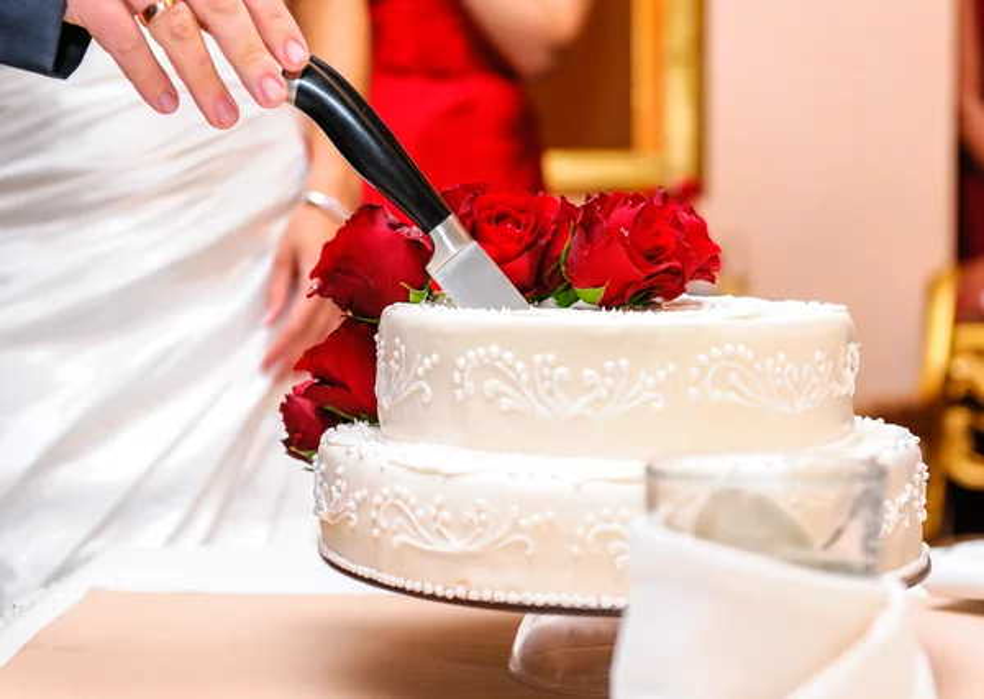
Does the cake knife sit beyond the 20 inches mark from the camera? Yes or no?
Yes.
is the wedding cake located at 566,401 closer than 20 inches to the camera
Yes or no?
No.
Kindly provide the distance between the wedding cake located at 566,401 and the clear glass located at 776,507. Round it. Tell me briefly.
Somewhere around 9 inches.
The bottom cake tier located at 542,517 or the clear glass located at 776,507: which one is farther away from the camera? Answer in a sentence.
It's the bottom cake tier.
Now determine: pixel 530,420 or pixel 809,547, which is farther from the camera? Answer in a sentence.
Pixel 530,420 is the more distant one.
How far do you reckon the bottom cake tier located at 542,517 is from the cake knife located at 399,184? Round it. Tell me briefly.
Looks like 8 inches.
